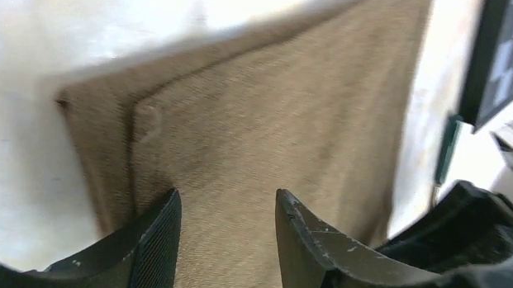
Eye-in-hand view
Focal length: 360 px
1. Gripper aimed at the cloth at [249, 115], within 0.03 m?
Yes.
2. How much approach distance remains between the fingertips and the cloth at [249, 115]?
3.4 cm.
